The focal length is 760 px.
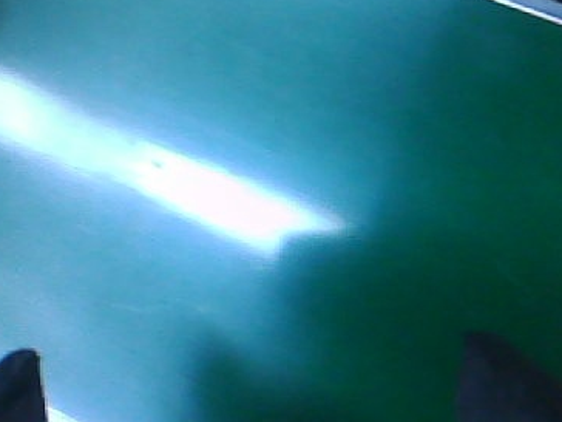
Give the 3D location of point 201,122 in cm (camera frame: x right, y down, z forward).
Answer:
(-2.2, -2.4, 20.9)

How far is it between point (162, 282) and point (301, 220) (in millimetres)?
42

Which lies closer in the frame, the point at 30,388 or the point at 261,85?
the point at 30,388

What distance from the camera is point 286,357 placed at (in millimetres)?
204

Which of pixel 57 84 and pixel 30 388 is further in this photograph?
pixel 57 84

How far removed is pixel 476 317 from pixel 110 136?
0.11m

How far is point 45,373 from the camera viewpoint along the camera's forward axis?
0.21 m

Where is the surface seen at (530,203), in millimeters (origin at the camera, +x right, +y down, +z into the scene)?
(64, -2, 201)

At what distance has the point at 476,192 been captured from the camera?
202mm

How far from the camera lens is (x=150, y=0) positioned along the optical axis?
0.21m

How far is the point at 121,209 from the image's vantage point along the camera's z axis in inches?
8.26

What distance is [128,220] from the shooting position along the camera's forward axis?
0.688 feet

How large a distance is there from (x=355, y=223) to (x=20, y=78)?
4.08 inches

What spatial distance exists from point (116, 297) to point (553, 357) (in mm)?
115

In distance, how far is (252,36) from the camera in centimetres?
20.9

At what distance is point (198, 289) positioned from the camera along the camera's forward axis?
20.7 cm

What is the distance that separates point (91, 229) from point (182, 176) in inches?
1.16

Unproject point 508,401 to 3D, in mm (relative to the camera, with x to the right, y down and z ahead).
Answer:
(29, 24, 98)

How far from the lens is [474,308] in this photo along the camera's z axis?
20.1 cm

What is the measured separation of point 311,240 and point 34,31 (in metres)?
0.10
